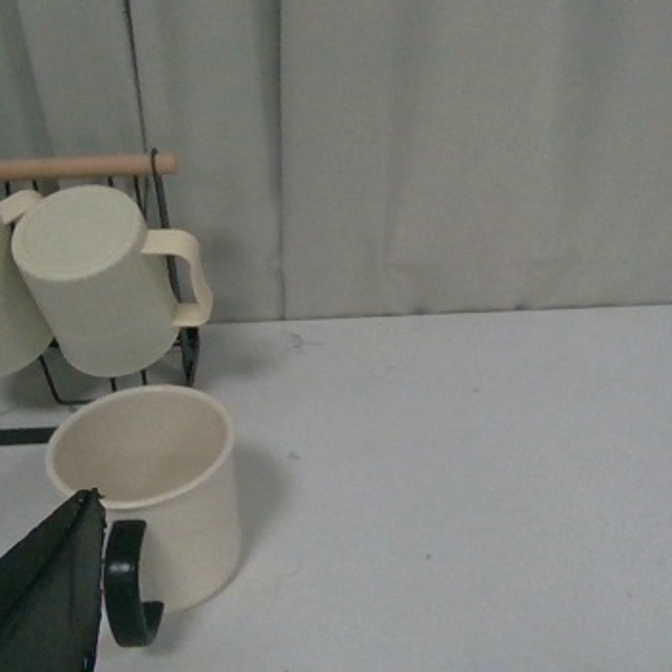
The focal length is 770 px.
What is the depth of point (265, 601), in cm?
40.4
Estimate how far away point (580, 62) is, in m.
0.522
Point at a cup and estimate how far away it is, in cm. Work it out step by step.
Pixel: (158, 477)
Endpoints: (116, 391), (201, 599)
Size in pixels = √((201 - 116)² + (599 - 391)²) = 225 px
Real size ≈ 11.9 cm
Depth = focal length · real size / size in pixels = 770 · 11.9 / 225 = 40.7 cm
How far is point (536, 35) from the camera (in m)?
0.510
